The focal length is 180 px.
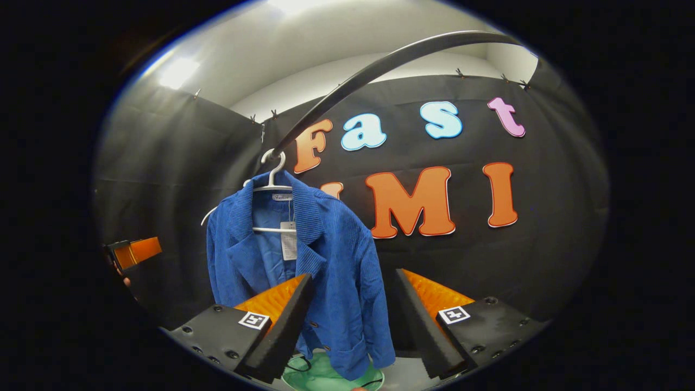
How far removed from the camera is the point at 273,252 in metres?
0.340

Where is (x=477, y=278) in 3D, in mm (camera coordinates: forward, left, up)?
(514, -540, -377)

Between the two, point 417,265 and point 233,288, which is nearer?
point 233,288

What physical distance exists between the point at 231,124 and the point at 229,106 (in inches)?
66.48

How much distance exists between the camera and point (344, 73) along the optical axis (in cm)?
131.7

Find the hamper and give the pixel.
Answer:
(326, 377)

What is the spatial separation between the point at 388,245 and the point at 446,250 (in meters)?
0.244

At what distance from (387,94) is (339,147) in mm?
429

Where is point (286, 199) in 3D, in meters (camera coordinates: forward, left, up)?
(0.348, 0.129, 0.000)

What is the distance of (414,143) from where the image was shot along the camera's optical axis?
2.202 ft

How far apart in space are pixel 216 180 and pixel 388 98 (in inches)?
41.83

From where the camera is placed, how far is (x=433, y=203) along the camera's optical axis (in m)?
0.625

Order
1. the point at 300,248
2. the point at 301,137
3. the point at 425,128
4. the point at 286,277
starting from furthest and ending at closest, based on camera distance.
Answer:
the point at 301,137 → the point at 425,128 → the point at 286,277 → the point at 300,248

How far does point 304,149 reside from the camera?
0.911m

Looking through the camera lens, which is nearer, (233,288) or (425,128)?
(233,288)

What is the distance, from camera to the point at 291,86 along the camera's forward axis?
155.4cm

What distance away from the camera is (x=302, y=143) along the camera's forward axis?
36.38 inches

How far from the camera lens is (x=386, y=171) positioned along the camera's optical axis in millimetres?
713
